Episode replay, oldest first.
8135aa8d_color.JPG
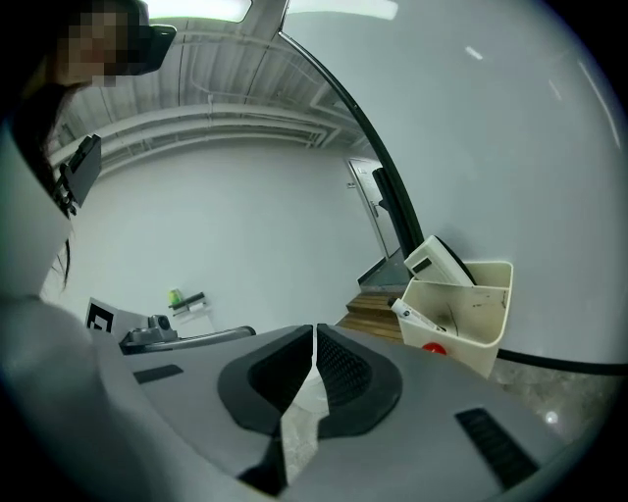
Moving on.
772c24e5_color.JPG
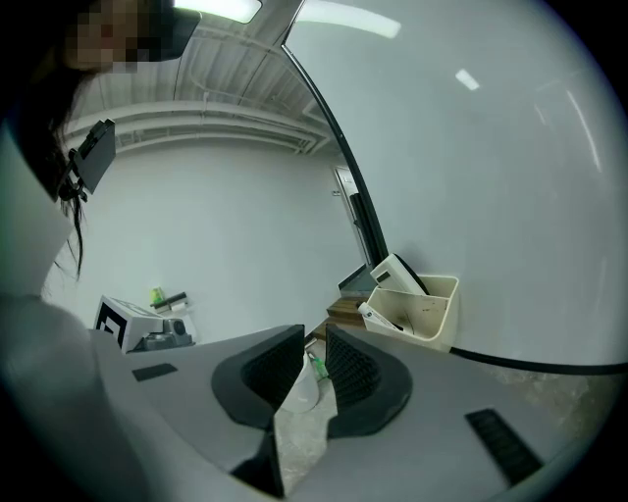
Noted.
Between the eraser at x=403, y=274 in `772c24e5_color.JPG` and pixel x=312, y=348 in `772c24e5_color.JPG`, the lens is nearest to the eraser at x=403, y=274 in `772c24e5_color.JPG`.
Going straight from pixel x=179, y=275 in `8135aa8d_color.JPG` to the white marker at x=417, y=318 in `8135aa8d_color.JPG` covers 4.7 feet.
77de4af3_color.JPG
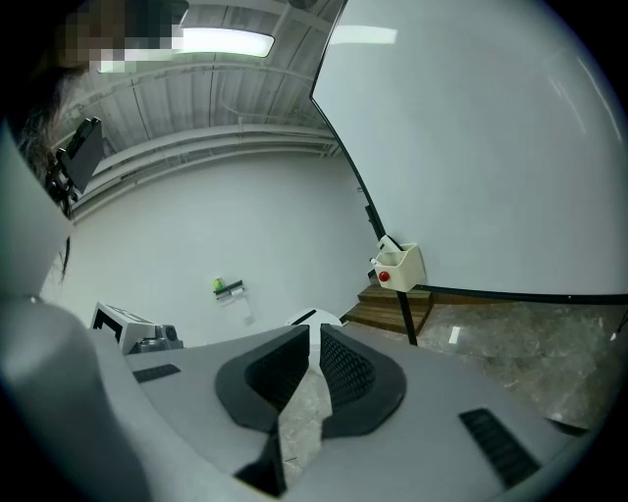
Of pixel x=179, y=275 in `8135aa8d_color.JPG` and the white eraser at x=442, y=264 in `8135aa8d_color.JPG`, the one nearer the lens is the white eraser at x=442, y=264 in `8135aa8d_color.JPG`.
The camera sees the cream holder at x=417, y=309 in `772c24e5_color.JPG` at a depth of 0.5 feet.
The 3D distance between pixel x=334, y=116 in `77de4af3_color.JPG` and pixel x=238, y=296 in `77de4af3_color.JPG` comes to 5.1 feet.
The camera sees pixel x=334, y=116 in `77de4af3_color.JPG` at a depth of 1.5 feet.
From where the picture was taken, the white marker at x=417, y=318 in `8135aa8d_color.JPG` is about 0.5 feet away.
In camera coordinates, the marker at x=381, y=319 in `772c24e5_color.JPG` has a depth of 0.6 feet.
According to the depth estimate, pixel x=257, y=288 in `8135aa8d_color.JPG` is 4.1 feet from the camera.
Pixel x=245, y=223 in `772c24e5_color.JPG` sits 4.4 feet from the camera.
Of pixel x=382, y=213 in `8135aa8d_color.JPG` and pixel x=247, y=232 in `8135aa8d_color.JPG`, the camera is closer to pixel x=247, y=232 in `8135aa8d_color.JPG`.
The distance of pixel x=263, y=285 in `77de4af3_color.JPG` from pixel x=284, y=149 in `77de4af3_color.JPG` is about 5.8 feet.
